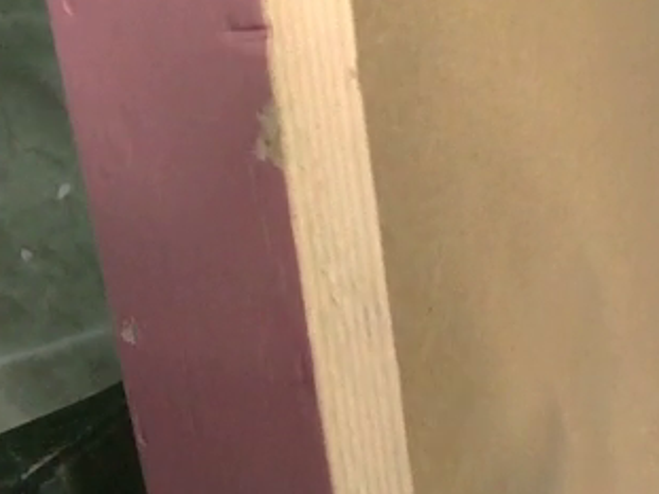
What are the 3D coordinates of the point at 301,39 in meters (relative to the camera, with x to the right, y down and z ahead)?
(-0.002, -0.015, 0.068)

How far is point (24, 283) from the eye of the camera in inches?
9.41

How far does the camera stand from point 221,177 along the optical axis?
0.236 ft

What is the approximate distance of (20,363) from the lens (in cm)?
24.1

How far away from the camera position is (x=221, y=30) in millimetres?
68

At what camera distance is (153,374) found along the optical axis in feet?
0.27

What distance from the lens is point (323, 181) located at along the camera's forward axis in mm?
70

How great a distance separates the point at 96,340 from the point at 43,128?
5.5cm

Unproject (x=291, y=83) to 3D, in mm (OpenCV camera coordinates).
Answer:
(-2, -12, 68)

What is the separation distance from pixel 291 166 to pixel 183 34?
0.01 meters

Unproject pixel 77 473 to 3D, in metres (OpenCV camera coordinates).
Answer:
(-0.023, 0.022, 0.094)

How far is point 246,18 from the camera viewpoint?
67 mm

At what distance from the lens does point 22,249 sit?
0.24 metres

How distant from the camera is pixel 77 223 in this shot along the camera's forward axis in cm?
24.5
